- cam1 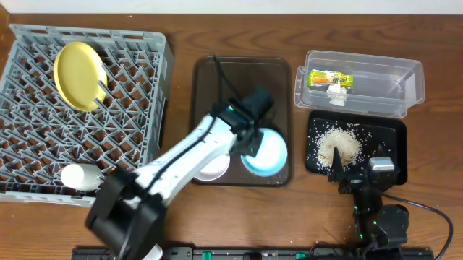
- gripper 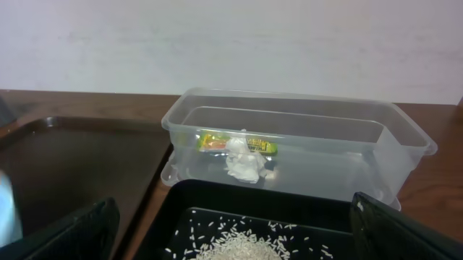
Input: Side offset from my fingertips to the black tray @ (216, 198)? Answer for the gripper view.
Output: left: 1.6cm
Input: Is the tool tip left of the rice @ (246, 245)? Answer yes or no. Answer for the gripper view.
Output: yes
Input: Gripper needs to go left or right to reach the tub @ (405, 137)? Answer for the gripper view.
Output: right
